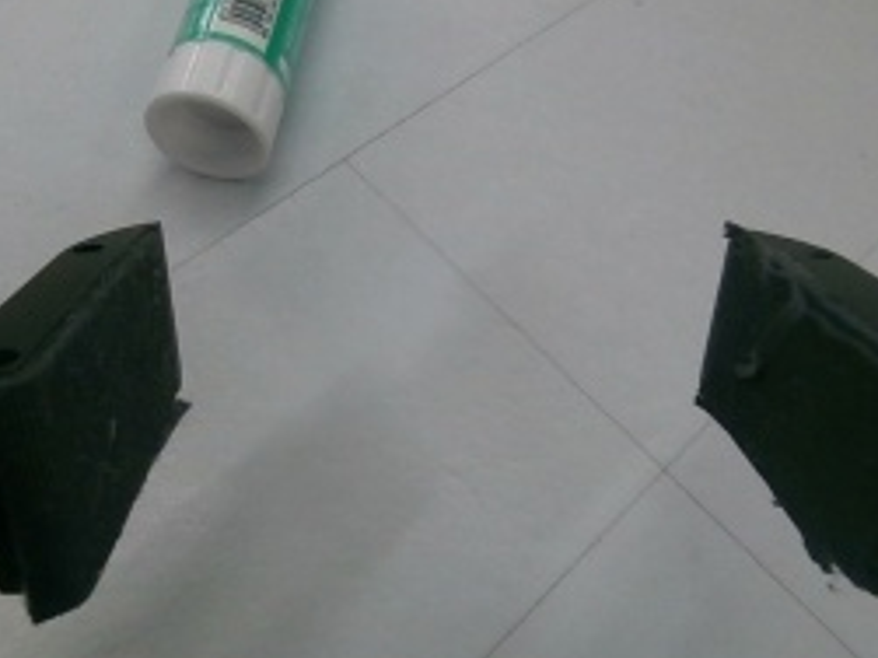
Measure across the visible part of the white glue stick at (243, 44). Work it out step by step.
True span ≈ 2.2 cm
Opposite edges: (183, 28), (294, 59)
Span in pixels = √((294 − 183)² + (59 − 28)²) = 115 px
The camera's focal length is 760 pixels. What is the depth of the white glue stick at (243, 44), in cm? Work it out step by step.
Distance from the camera = focal length × true span / span in pixels = 760 × 2.2 / 115 = 14.5 cm
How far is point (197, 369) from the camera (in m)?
0.141
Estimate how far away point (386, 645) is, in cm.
12.3
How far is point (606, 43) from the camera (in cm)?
18.9
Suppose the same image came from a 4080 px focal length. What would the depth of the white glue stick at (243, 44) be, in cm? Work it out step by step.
Distance from the camera = focal length × true span / span in pixels = 4080 × 2.2 / 115 = 78.1 cm
